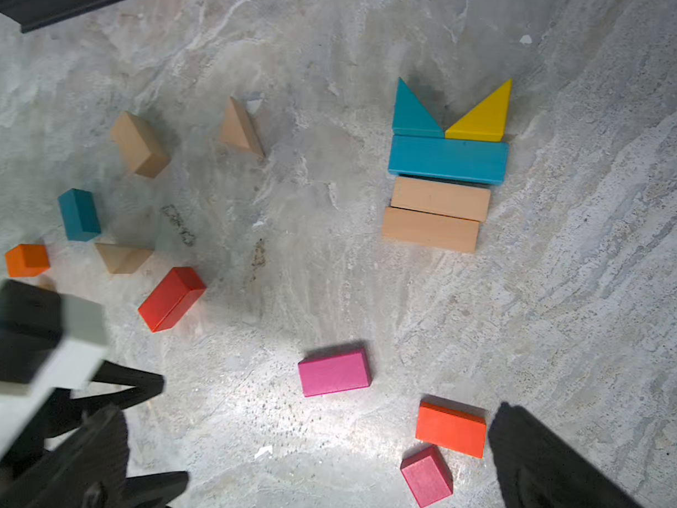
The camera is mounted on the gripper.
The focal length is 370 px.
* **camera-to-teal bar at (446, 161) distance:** 31.5 centimetres
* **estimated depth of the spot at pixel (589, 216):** 30.5 centimetres
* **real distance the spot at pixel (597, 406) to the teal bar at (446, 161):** 20.4 centimetres
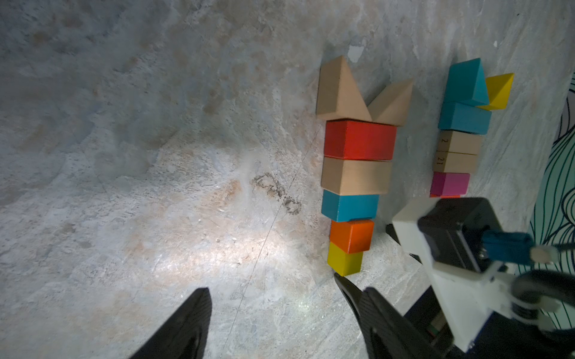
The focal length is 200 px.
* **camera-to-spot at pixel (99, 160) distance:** 12.5 centimetres
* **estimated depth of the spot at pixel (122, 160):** 13.0 centimetres
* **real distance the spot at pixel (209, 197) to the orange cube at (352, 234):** 13.1 centimetres
